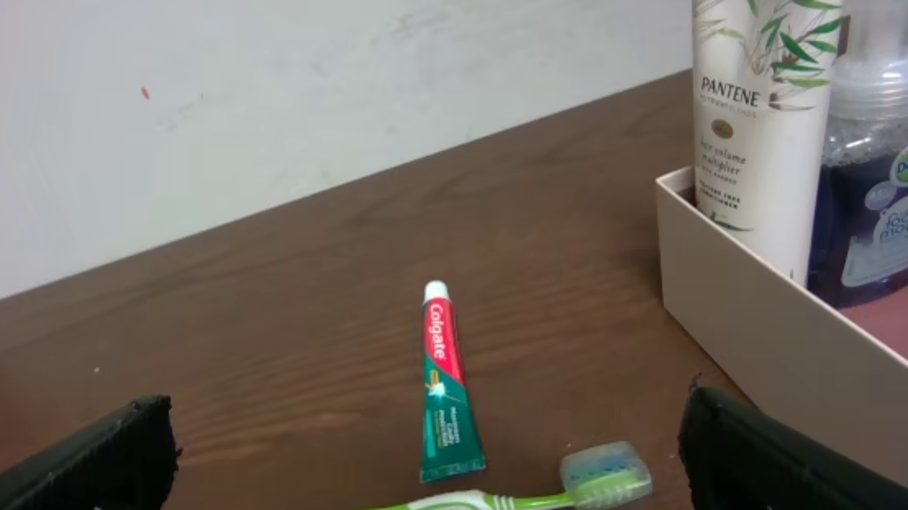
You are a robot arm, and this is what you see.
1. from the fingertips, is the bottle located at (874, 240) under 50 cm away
yep
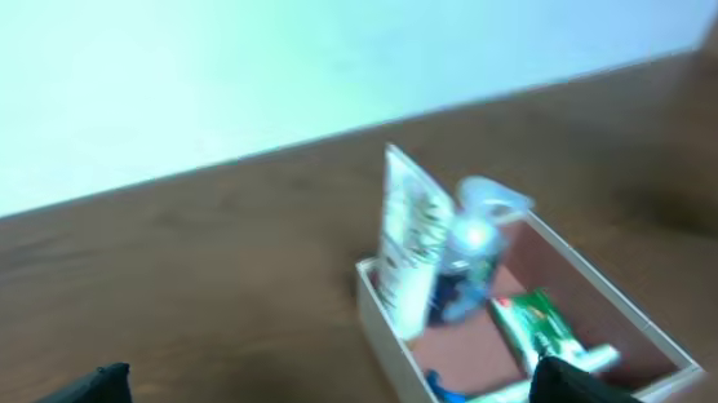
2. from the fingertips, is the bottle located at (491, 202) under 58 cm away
yep
